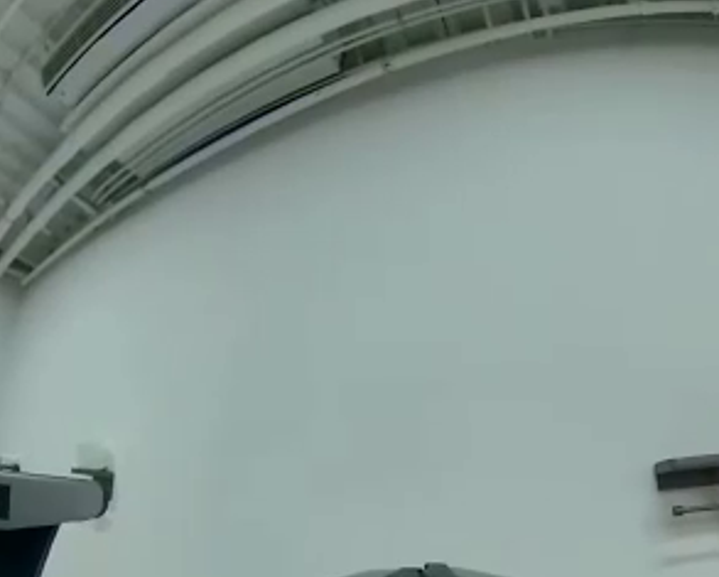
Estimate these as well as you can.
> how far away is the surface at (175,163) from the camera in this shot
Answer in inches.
Around 73.3in.
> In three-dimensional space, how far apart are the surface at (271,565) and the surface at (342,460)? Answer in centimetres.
Close to 30.3cm.
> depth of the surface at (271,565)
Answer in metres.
It's about 0.685m away.
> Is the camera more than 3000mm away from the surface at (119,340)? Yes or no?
no
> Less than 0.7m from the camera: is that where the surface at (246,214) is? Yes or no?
no
